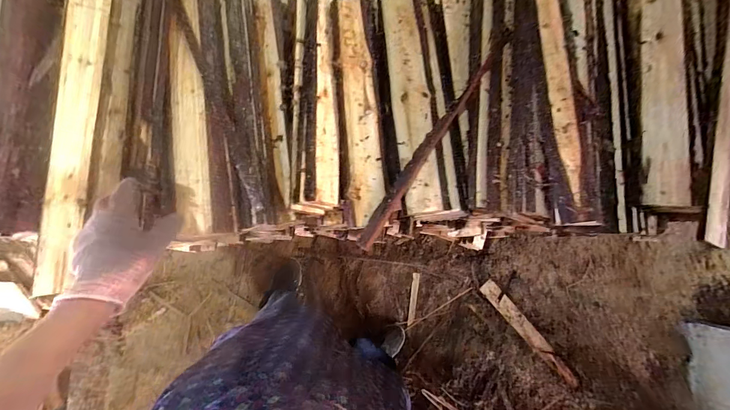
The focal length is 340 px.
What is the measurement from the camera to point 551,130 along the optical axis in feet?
1.899

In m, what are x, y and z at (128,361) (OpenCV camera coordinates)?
(-0.886, 0.587, 1.270)

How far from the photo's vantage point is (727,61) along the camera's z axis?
0.472m

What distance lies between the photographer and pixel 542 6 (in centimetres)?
59.1

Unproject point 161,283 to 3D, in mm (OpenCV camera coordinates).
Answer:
(-782, 302, 1307)

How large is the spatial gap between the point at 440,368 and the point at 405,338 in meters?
0.160

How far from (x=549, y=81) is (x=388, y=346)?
1.029 metres

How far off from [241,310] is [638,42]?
134.6 cm

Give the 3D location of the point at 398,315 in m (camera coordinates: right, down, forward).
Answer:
(0.126, 0.420, 1.289)

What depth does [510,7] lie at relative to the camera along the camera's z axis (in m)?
0.658

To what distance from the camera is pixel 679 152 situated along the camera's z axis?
0.522m

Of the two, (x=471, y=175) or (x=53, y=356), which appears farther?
(x=471, y=175)

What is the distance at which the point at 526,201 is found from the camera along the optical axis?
0.587 meters

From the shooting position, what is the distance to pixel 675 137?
522mm

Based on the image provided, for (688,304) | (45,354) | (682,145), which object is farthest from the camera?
(688,304)

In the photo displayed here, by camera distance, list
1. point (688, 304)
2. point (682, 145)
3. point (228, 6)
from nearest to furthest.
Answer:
point (682, 145) < point (228, 6) < point (688, 304)

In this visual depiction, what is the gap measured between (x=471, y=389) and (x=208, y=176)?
1.175 m

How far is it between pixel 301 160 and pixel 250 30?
0.919 ft

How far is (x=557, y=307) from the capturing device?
4.197 feet

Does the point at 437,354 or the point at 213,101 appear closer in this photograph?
the point at 213,101

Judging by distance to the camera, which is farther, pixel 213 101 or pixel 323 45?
pixel 323 45

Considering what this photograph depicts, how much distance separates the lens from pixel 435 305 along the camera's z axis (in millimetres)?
1294

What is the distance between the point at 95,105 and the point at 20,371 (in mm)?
421
